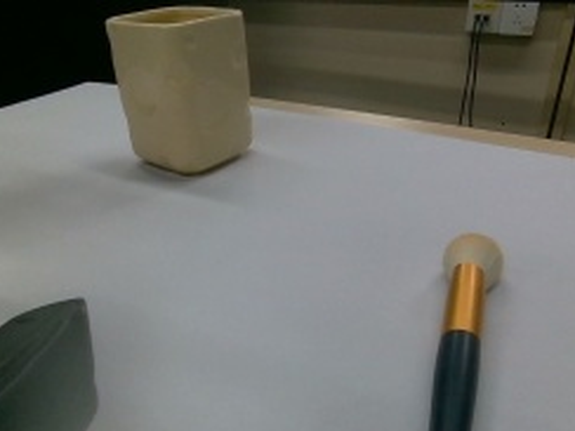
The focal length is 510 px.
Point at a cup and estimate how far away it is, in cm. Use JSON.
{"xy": [177, 45], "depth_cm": 34.1}
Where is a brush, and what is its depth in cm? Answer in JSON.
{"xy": [472, 255], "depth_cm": 24.8}
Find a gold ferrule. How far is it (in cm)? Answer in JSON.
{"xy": [465, 297], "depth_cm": 22.7}
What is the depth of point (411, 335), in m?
0.235
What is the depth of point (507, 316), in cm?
24.4
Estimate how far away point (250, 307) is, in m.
0.257
